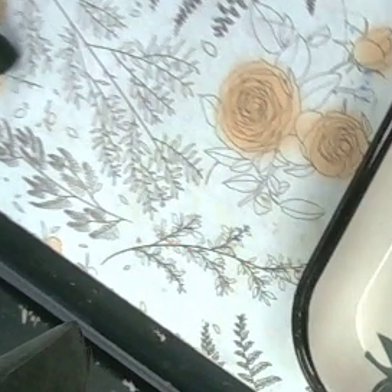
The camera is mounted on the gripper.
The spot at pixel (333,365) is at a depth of 24.2 cm.
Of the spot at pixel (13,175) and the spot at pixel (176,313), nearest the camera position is the spot at pixel (176,313).
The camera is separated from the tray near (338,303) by 24.5 cm.
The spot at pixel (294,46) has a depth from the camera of 26.4 cm.
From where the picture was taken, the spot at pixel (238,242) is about 27.9 cm away.
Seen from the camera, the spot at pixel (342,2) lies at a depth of 25.2 cm.
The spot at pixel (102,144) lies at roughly 32.2 cm from the camera.
